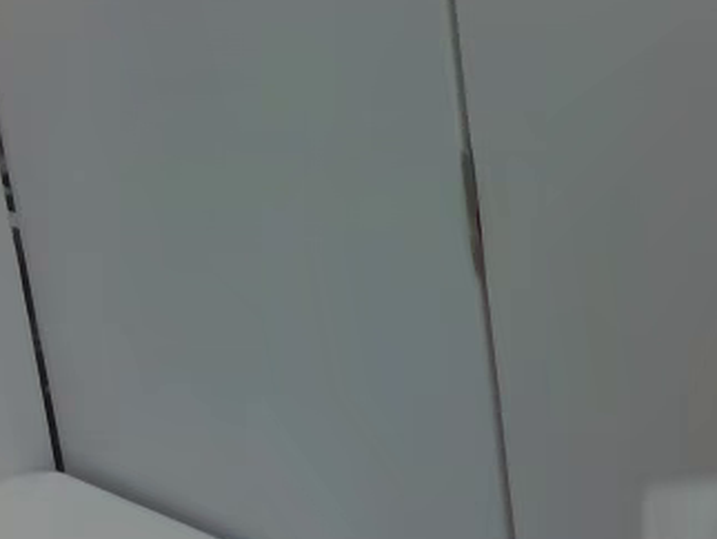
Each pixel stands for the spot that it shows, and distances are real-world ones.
[INFO] the spot at (169, 535) ↔ the spot at (538, 69) distance: 0.38m
[INFO] the spot at (169, 535) depth: 0.71m
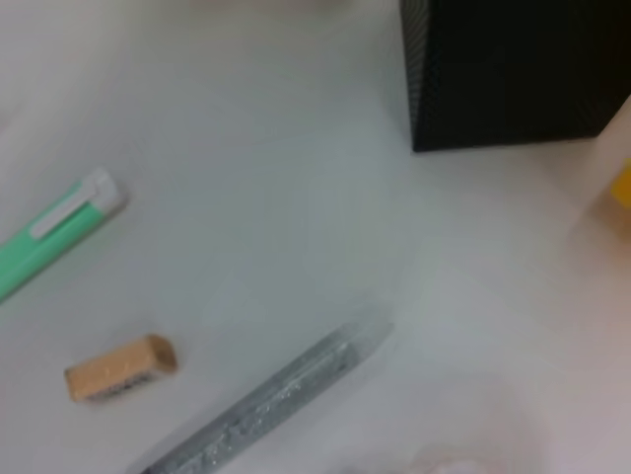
[INFO] the spot at (258, 437) ↔ the spot at (515, 168) distance: 0.14m
[INFO] the spot at (229, 411) depth: 0.21m
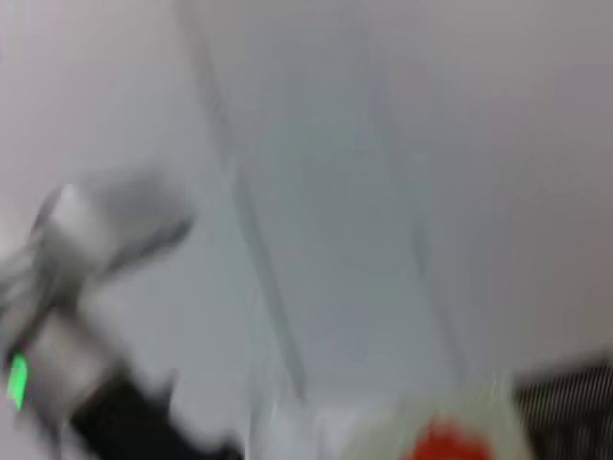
[INFO] the spot at (197, 219) ↔ the spot at (530, 134) distance: 0.60m
[INFO] the spot at (34, 57) depth: 0.89m
